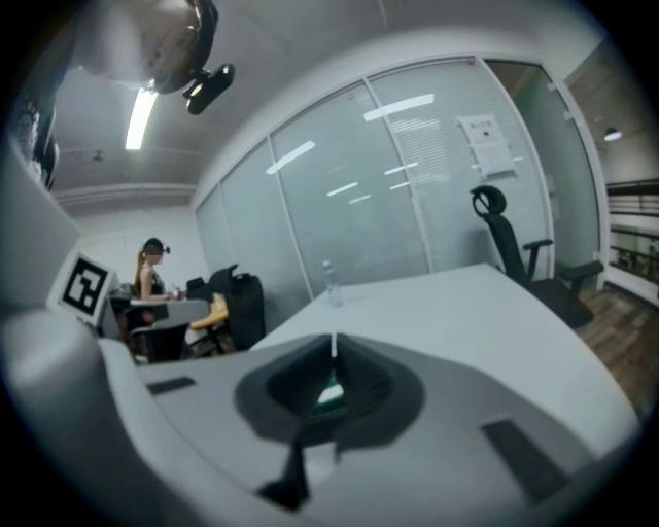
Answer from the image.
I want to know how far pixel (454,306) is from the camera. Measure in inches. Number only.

17.4

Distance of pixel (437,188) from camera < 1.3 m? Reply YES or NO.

YES

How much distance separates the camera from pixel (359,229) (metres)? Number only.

1.182

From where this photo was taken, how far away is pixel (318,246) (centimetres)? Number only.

137.4

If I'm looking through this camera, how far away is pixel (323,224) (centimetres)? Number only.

130.6

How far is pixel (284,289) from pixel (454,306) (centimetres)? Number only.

157.3

